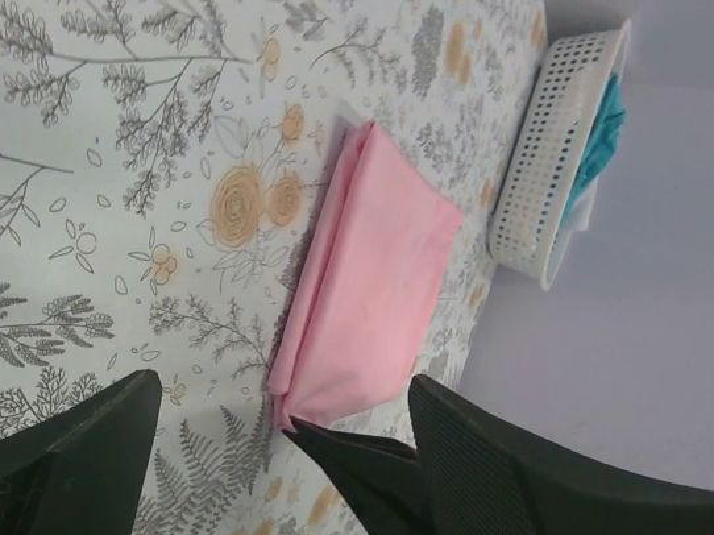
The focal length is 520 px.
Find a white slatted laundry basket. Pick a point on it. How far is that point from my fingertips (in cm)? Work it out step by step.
Where the fingertips would meet: at (279, 383), depth ≈ 14.9 cm
White slatted laundry basket: at (527, 240), depth ≈ 68.1 cm
Ahead = object depth - fingertip depth = 68.1 - 14.9 = 53.2 cm
Right of the fingertips ≈ 32.3 cm
Down from the fingertips ≈ -12.5 cm
Distance = √(ahead² + right² + down²) = √(53.2² + 32.3² + (-12.5)²) = 63.5 cm
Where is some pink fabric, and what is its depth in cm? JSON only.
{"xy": [378, 257], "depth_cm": 36.3}
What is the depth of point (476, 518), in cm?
9.7
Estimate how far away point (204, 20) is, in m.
0.196
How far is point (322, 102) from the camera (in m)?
0.280
